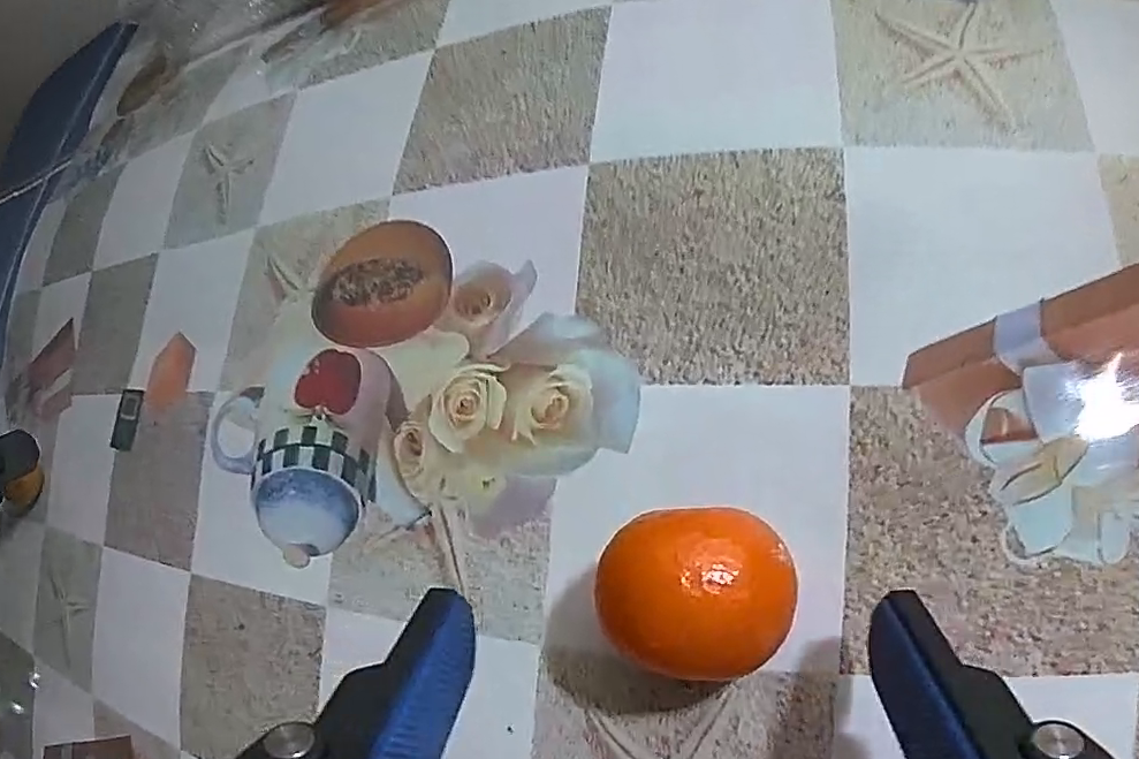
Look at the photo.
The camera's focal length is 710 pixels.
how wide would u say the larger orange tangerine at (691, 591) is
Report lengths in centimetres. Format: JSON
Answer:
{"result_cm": 3.6}
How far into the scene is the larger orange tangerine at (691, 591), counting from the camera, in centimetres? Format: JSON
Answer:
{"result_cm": 11.5}
